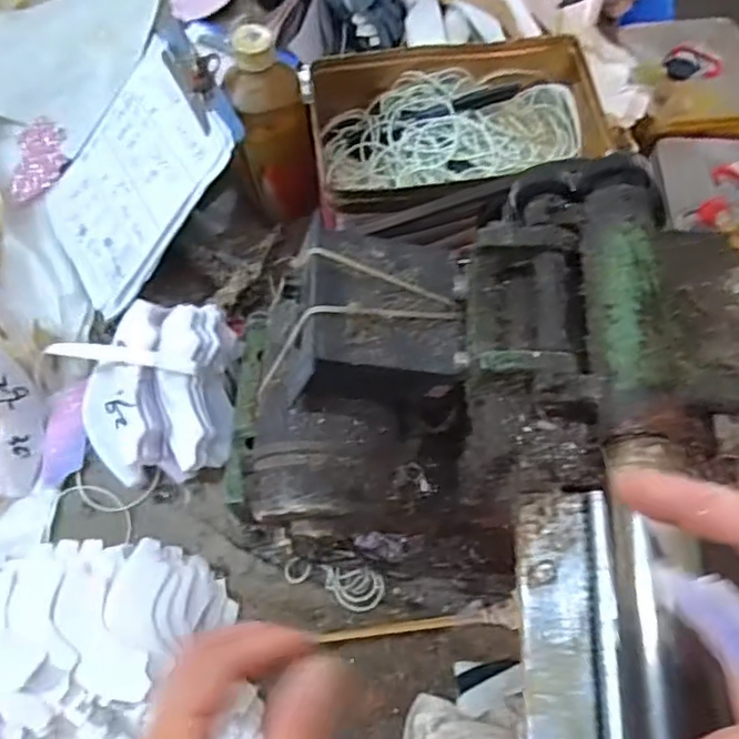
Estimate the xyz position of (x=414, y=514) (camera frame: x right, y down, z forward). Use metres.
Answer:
(0.031, 0.100, 0.452)

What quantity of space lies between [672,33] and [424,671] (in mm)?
1259

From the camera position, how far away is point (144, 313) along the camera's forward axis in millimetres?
494

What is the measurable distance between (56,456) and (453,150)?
407mm

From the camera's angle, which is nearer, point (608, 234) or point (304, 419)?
point (608, 234)

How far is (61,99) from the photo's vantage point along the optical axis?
681mm

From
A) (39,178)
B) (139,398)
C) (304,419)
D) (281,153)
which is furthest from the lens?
(39,178)

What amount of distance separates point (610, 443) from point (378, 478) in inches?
5.75

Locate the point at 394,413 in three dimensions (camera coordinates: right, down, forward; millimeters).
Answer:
(16, 27, 411)

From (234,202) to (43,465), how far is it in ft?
0.97

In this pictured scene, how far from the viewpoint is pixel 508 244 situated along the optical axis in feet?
1.13

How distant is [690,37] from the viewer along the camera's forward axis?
122.3 cm

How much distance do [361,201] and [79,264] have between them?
28.7cm

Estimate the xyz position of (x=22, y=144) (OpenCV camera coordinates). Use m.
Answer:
(-0.347, -0.225, 0.652)

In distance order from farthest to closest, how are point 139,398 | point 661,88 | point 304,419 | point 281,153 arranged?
point 661,88
point 281,153
point 139,398
point 304,419

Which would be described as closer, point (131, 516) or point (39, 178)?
point (131, 516)

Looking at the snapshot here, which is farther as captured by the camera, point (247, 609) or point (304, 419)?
point (247, 609)

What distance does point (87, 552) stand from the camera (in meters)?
0.49

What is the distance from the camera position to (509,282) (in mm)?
355

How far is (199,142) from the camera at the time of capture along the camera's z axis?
1.715 feet

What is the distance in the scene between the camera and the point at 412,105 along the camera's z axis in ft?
1.80

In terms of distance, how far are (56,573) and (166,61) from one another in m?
0.41

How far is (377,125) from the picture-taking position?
0.54m
